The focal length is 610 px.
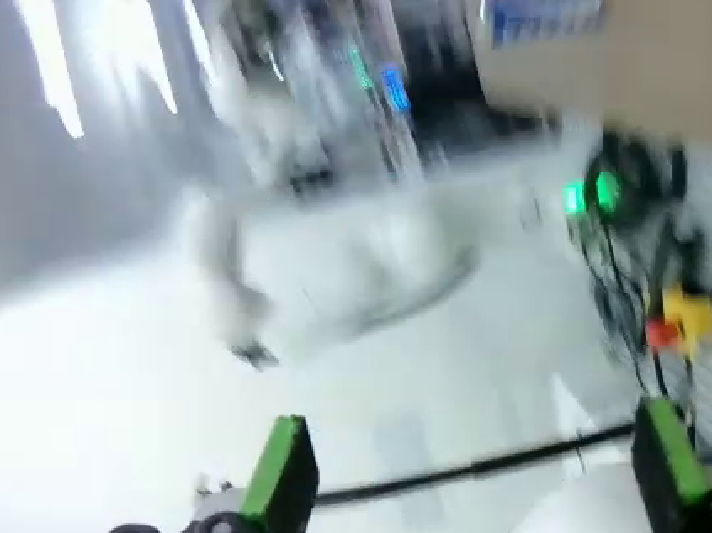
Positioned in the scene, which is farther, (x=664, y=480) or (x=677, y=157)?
(x=677, y=157)

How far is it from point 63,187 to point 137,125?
1.423 feet

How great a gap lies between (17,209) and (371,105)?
6.622ft

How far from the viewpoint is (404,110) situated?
346.6 cm

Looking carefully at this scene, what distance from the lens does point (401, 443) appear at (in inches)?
88.78

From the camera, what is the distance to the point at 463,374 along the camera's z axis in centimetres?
218.1

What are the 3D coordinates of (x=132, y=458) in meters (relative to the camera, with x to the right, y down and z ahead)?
(-0.890, 0.758, 2.236)

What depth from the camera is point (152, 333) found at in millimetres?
2097

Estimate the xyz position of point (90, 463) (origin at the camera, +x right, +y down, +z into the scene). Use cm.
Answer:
(-108.4, 80.0, 224.3)

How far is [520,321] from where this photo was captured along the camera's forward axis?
6.982 feet

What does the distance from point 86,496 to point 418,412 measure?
143.1cm

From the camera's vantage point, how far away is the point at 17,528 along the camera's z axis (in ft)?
7.683

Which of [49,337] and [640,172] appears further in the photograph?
[49,337]

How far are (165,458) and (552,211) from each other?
6.056 ft

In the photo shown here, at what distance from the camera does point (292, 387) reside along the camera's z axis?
2.170 m

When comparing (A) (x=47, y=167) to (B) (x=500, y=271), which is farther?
(A) (x=47, y=167)

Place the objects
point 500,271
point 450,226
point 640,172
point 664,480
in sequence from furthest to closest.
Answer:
point 500,271 → point 450,226 → point 640,172 → point 664,480

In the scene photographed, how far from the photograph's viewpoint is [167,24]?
2.366 metres

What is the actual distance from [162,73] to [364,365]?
4.765ft

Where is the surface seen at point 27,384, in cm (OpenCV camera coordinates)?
(-129.5, 47.3, 215.0)

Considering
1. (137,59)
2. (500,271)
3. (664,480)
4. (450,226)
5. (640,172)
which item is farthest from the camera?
(137,59)

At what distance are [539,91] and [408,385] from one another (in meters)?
1.494

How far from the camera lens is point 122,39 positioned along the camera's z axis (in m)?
2.326
